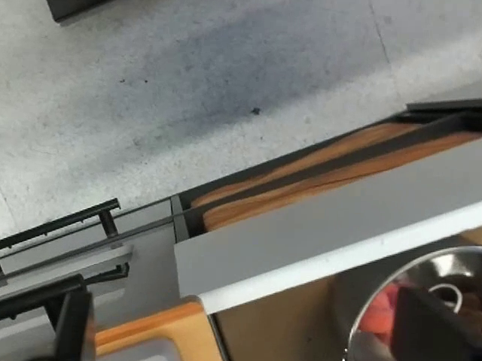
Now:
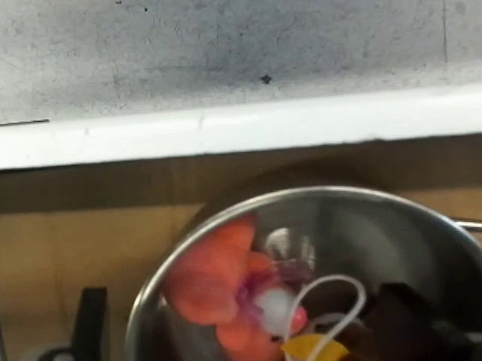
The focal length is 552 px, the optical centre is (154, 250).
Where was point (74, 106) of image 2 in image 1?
[107, 172]
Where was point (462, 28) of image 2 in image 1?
[394, 35]
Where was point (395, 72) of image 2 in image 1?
[353, 80]
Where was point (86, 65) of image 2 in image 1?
[108, 137]
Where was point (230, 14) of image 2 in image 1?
[214, 68]
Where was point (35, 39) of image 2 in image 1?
[60, 127]
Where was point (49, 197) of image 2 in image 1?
hidden
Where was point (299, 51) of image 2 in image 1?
[275, 83]
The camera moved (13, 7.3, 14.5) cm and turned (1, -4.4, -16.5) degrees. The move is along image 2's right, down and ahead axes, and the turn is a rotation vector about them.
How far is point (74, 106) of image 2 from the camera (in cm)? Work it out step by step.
In image 1: (107, 172)
Lens distortion: small
With the camera's turn undone = (107, 172) rotated by (-1, 4.4, 16.5) degrees = (172, 178)
Disparity in x = 172 - 74 = 98 px
Pixels from centre = 172 - 154 = 18 px
Depth = (focal length * move right - pixels from centre * move ahead) / disparity = (552 * 13 - 18 * 14.5) / 98 = (7176 - 261) / 98 = 6915 / 98 = 70.6 cm
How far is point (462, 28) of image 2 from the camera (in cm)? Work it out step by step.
In image 1: (394, 35)
Lens distortion: small
With the camera's turn undone = (394, 35) rotated by (-1, 4.4, 16.5) degrees = (497, 123)
Disparity in y = 123 - 28 = 95 px
Pixels from centre = 123 - 250 = -127 px
Depth = (focal length * move down - pixels from centre * move ahead) / disparity = (552 * 7.3 - (-127) * 14.5) / 95 = (4029.6 - (-1841.5)) / 95 = 5871.1 / 95 = 61.8 cm
